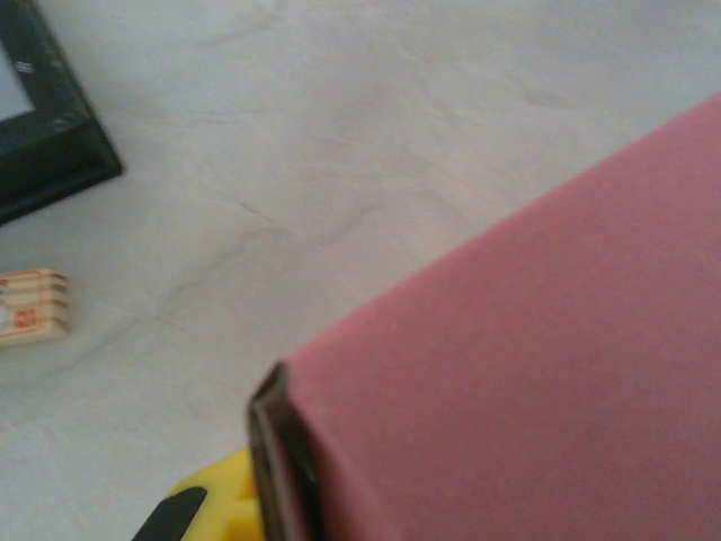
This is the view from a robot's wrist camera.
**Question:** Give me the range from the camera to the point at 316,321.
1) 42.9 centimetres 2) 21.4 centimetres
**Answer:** 2) 21.4 centimetres

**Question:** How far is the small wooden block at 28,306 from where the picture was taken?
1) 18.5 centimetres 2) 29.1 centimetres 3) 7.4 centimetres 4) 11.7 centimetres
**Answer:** 1) 18.5 centimetres

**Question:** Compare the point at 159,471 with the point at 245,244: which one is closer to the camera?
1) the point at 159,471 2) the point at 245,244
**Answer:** 1) the point at 159,471

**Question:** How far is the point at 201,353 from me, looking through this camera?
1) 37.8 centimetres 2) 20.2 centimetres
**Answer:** 2) 20.2 centimetres

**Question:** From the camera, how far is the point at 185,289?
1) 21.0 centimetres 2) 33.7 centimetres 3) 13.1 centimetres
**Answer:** 1) 21.0 centimetres

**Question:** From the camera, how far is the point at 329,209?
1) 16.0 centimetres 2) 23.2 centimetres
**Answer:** 2) 23.2 centimetres

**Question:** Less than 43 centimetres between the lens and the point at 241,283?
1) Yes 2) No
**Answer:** 1) Yes

